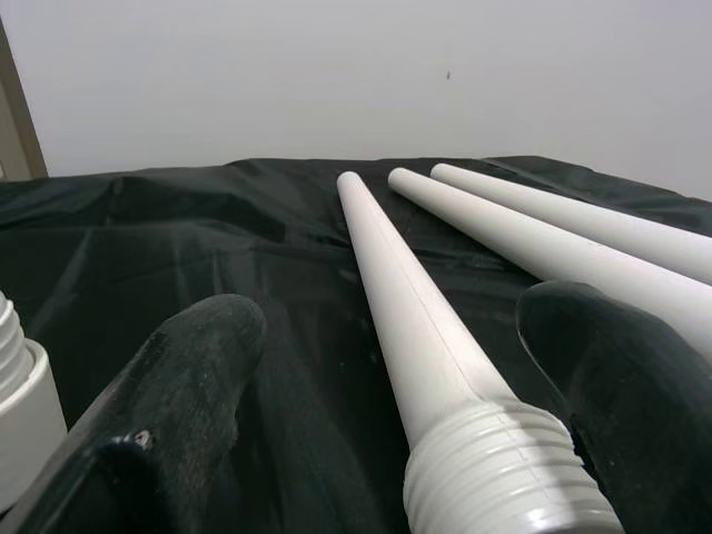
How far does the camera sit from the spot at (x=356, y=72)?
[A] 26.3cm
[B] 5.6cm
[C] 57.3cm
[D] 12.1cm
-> C
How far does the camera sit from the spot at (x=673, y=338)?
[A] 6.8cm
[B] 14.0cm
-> A
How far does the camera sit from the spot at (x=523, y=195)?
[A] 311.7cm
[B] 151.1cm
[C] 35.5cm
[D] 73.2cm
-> C
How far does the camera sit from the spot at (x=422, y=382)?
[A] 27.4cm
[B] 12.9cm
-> B
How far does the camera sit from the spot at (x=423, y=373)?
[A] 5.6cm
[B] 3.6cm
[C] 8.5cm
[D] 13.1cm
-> D
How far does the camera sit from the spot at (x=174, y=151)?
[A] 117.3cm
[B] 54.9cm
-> B
